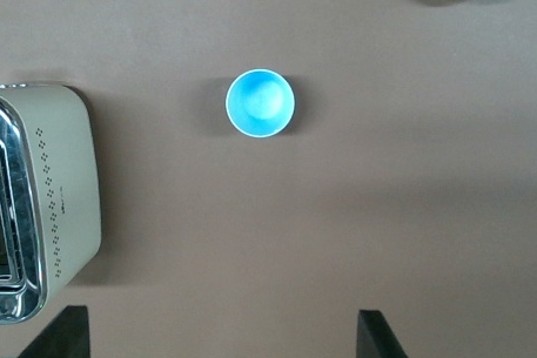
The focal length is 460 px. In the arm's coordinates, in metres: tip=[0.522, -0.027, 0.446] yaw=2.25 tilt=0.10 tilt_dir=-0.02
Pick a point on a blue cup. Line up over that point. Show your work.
Blue cup: pixel (261, 101)
Where the gripper would land: (267, 153)
Error right in the image ≈ -0.006 m
Error up in the image ≈ 0.069 m
Image right, in the arm's axes = (cos(yaw), sin(yaw)) = (cos(2.25), sin(2.25)) = (-0.628, 0.778)
Image up, in the arm's axes = (-sin(yaw), cos(yaw)) = (-0.778, -0.628)
Move = error right * image right + error up * image up = -0.006 * (-0.628, 0.778) + 0.069 * (-0.778, -0.628) = (-0.050, -0.048) m
Goal = tip + move = (0.522, -0.027) + (-0.050, -0.048) = (0.472, -0.075) m
Length of the move = sqrt((-0.050)^2 + (-0.048)^2) = 0.069 m
Already lined up (within 0.02 m)? 0.069 >= 0.02, so no
